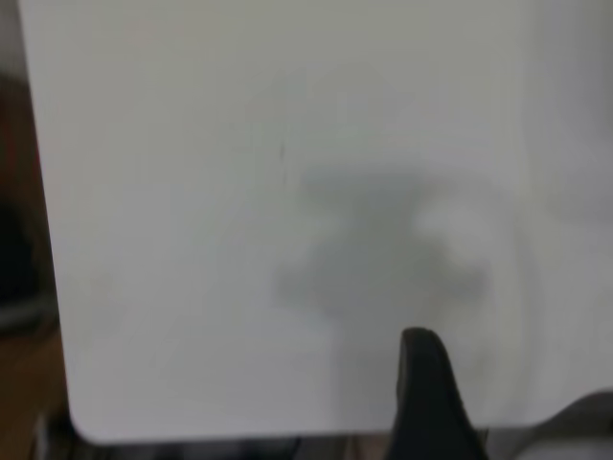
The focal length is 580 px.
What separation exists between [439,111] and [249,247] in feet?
0.619

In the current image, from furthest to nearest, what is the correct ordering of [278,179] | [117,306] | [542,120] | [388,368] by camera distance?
[117,306] > [278,179] > [542,120] > [388,368]

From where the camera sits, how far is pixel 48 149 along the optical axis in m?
0.518

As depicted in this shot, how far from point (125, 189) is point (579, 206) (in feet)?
1.207

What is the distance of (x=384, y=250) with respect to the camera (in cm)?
47.4

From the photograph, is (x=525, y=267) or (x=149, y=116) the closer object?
(x=525, y=267)

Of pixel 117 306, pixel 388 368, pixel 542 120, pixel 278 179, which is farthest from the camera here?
pixel 117 306

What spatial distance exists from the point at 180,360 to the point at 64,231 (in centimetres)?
15.4

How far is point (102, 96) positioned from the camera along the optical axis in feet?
1.653

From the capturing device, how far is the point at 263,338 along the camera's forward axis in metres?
0.498

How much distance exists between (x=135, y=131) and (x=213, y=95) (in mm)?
75

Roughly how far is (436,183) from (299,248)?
12.3cm

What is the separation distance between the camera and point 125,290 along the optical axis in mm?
517

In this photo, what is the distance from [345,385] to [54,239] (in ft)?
0.939

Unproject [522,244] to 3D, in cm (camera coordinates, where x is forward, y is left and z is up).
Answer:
(45.5, -16.2, -0.6)

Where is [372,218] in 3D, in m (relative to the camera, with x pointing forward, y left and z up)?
(0.474, -0.048, 0.016)

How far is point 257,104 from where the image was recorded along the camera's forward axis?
18.93 inches

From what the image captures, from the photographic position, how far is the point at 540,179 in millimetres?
449

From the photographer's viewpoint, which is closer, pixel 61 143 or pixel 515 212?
pixel 515 212

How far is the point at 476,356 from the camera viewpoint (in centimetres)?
46.9

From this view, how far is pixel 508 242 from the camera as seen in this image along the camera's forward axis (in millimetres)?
457

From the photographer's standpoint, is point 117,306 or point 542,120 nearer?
point 542,120

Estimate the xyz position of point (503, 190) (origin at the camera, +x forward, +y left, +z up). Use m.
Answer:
(0.454, -0.146, 0.036)
